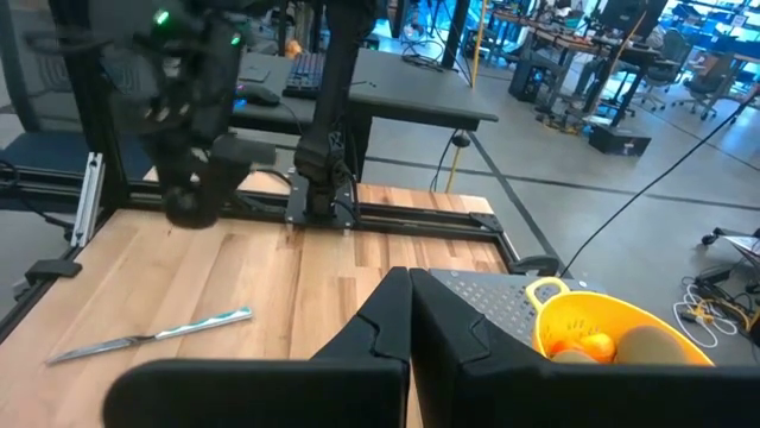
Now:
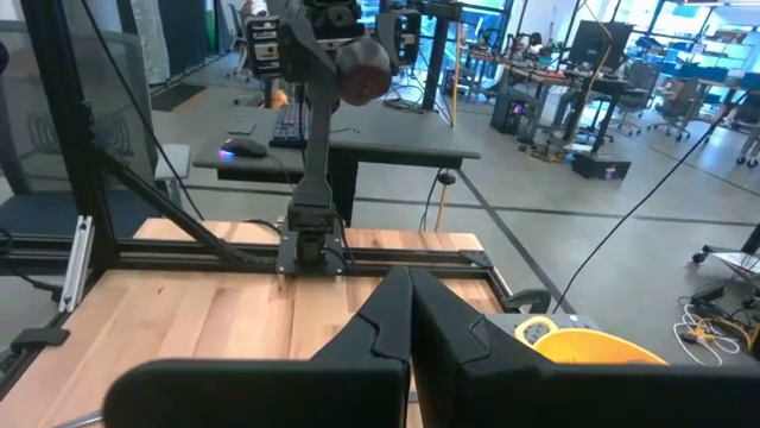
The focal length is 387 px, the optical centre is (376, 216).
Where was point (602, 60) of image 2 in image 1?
[634, 27]
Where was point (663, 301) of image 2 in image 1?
[666, 280]
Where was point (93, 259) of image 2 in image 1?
[103, 198]
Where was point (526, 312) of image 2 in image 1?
[533, 275]
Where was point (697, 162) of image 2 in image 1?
[720, 143]
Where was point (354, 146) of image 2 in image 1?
[370, 100]
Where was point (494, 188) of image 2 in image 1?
[507, 156]
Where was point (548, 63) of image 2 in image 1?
[575, 28]
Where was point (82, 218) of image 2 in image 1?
[93, 154]
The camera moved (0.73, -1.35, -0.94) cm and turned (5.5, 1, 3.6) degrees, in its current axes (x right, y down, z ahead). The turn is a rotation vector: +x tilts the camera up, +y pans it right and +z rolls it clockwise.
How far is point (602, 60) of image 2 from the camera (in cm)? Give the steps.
Same point in image 1: (634, 27)
Lens distortion: small
Corrected for the turn = (634, 27) rotated by (-5.5, -1, -3.6) degrees = (603, 58)
Disparity in y = 58 - 60 = -2 px, too small to triangulate
Depth ≈ 385.2 cm
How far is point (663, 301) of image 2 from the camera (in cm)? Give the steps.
Same point in image 1: (666, 280)
Lens distortion: small
Corrected for the turn = (666, 280) rotated by (-5.5, -1, -3.6) degrees = (665, 299)
Disparity in x = 665 - 663 = 2 px, too small to triangulate
Depth ≈ 231.8 cm
